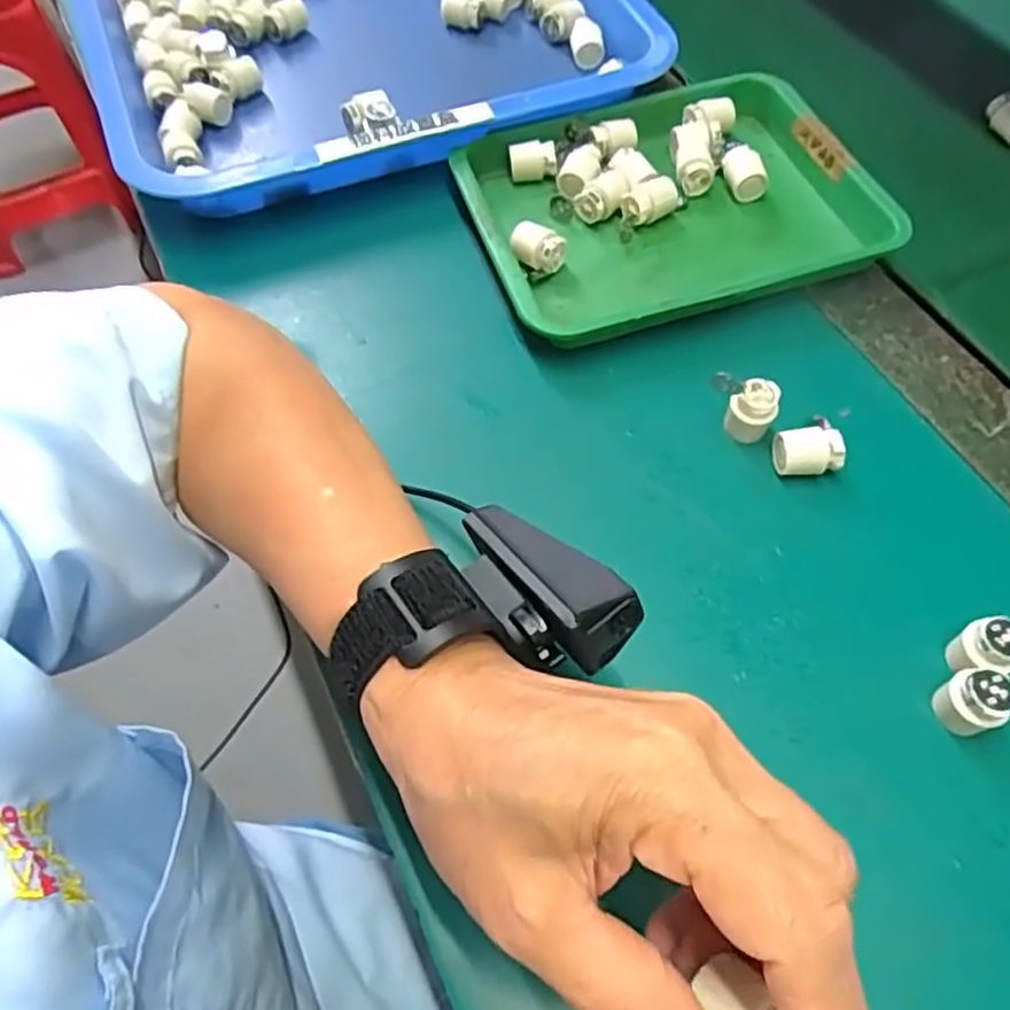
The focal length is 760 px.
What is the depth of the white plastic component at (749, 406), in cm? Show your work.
Opposite edges: (752, 378), (752, 443)
Physical span ~ 3.1 cm
Span in pixels = 443 - 378 = 65 px
Depth = focal length * physical span / span in pixels = 760 * 3.1 / 65 = 36.2 cm
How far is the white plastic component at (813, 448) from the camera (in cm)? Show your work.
Opposite edges: (771, 450), (846, 450)
Physical span ~ 3.4 cm
Span in pixels = 846 - 771 = 75 px
Depth = focal length * physical span / span in pixels = 760 * 3.4 / 75 = 34.5 cm
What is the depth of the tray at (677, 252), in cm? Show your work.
Opposite edges: (488, 258), (852, 156)
Physical span ~ 21.2 cm
Span in pixels = sqrt((852 - 488)**2 + (258 - 156)**2) = 378 px
Depth = focal length * physical span / span in pixels = 760 * 21.2 / 378 = 42.6 cm
